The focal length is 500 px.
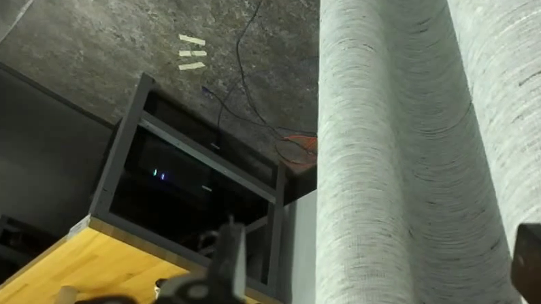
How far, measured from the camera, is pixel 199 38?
2131 millimetres

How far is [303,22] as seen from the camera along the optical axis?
1995 mm

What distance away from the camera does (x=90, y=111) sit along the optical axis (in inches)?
101.70

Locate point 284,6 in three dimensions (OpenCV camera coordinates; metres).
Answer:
(0.056, -0.561, 1.954)

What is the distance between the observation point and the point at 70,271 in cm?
209.4

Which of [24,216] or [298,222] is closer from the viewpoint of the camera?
[298,222]

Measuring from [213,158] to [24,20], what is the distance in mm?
999

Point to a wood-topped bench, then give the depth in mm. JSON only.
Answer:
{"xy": [128, 257], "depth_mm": 1925}

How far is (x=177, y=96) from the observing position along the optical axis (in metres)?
2.408

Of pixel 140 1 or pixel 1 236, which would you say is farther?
pixel 1 236

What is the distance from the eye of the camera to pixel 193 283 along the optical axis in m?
0.116

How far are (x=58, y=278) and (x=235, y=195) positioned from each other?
889 millimetres

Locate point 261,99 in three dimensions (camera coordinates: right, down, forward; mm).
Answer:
(-41, -244, 2349)

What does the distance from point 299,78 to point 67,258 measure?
1223 mm

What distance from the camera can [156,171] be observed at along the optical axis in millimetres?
2223

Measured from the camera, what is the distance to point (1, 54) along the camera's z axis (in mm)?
2355

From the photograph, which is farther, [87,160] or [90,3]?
[87,160]

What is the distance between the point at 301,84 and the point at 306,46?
0.683 ft
